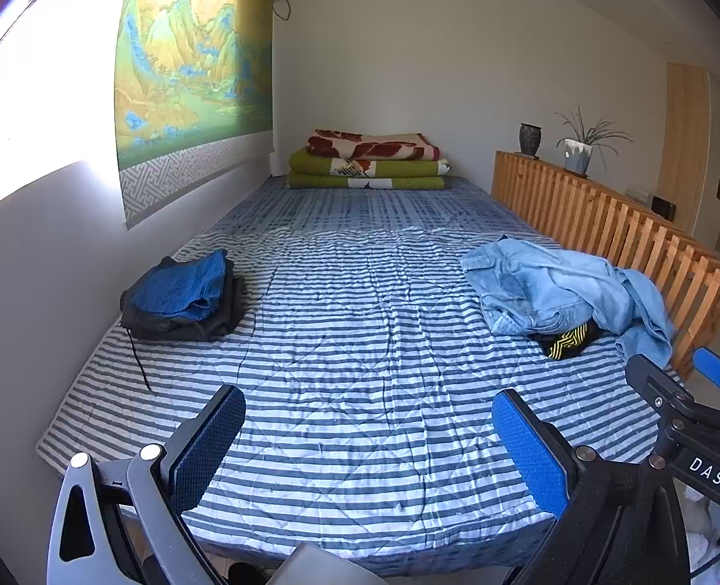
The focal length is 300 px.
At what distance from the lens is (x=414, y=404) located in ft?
1.355

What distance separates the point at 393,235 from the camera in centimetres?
91.7

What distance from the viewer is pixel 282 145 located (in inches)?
70.14

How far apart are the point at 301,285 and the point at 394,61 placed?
1685mm

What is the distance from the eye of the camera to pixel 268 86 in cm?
148.9

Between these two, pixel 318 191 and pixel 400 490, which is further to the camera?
pixel 318 191

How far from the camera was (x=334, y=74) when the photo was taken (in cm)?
153.7

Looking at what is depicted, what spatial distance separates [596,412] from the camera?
35.8 centimetres

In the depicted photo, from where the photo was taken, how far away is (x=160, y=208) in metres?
0.703

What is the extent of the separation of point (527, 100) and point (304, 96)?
1.504 metres

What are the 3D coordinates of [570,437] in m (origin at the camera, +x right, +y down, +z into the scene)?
(0.317, 0.218, 0.334)

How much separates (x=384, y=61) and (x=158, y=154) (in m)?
1.529

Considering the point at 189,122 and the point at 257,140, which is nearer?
the point at 189,122

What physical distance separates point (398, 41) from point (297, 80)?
69.2cm

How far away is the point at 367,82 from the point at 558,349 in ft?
6.013

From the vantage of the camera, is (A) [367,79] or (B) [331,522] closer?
(B) [331,522]

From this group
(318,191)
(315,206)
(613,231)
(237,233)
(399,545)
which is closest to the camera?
(399,545)

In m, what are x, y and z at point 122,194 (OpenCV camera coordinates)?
(-0.577, -0.240, 0.530)

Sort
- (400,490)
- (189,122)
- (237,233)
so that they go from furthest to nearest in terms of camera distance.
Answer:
(237,233)
(189,122)
(400,490)

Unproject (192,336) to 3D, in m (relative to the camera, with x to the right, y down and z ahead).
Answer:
(-0.325, 0.082, 0.514)

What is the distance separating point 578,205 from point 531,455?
1075 millimetres

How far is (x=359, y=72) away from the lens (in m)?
1.531

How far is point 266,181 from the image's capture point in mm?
1810
